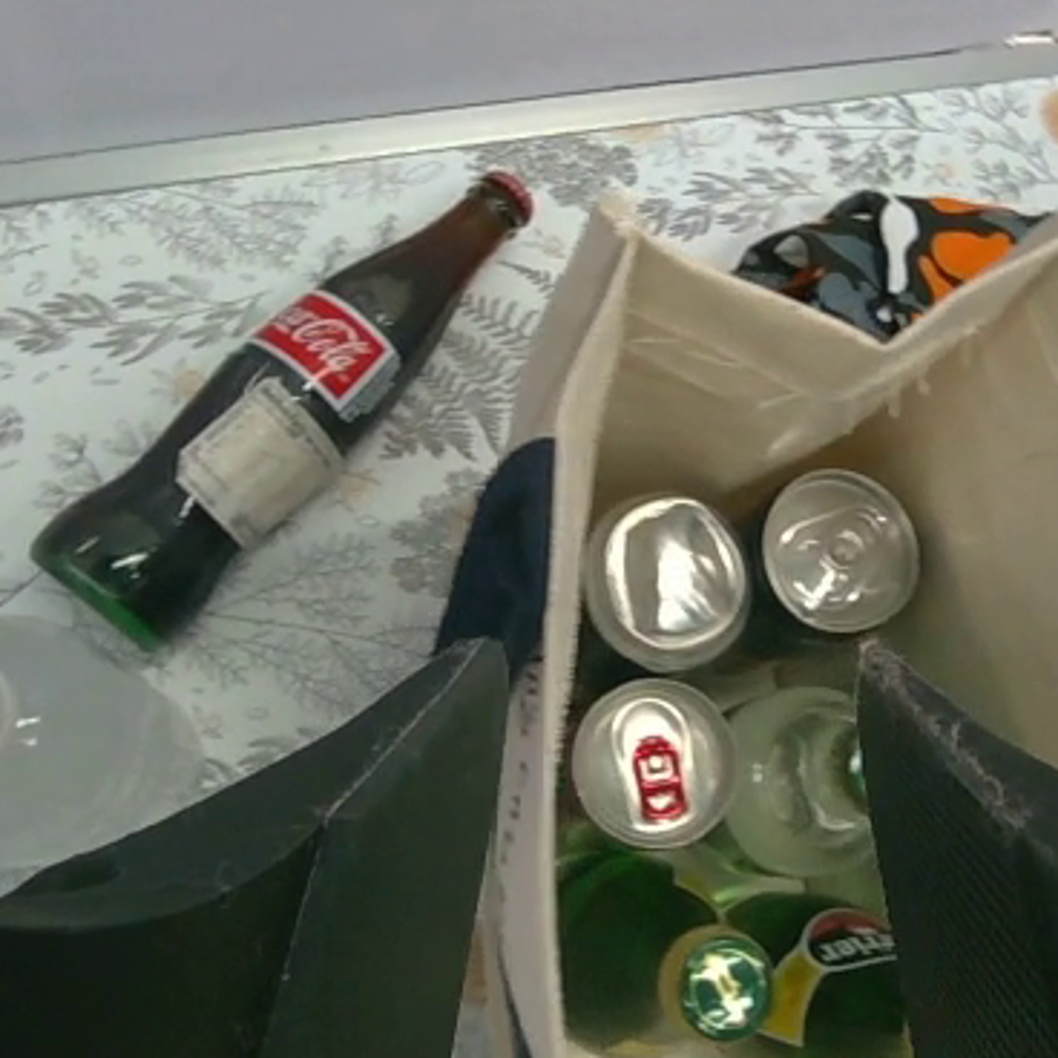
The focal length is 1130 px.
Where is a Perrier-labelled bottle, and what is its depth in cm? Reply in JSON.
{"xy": [662, 978], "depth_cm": 28.5}
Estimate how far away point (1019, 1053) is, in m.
0.076
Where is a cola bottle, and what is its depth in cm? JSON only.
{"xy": [145, 547], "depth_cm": 40.1}
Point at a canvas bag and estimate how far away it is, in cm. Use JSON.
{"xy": [677, 375], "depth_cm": 29.7}
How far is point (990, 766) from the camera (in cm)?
10.0
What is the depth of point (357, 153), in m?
0.528
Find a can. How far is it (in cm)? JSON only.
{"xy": [651, 751], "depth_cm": 34.4}
